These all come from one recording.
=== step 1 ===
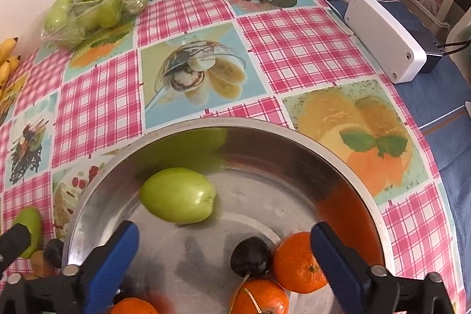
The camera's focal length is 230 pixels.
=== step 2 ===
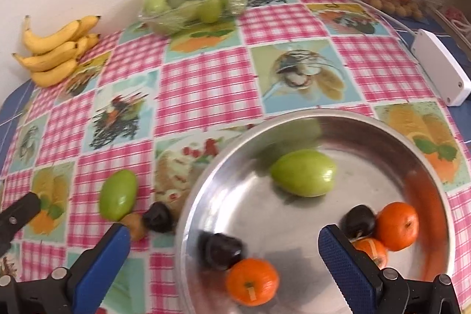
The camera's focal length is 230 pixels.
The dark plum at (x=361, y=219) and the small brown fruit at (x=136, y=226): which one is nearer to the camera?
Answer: The dark plum
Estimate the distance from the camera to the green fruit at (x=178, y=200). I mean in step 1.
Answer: ~14.5 centimeters
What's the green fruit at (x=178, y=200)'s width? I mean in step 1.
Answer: ~5.3 centimeters
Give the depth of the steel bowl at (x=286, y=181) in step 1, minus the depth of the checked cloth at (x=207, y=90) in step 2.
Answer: -10.5 centimeters
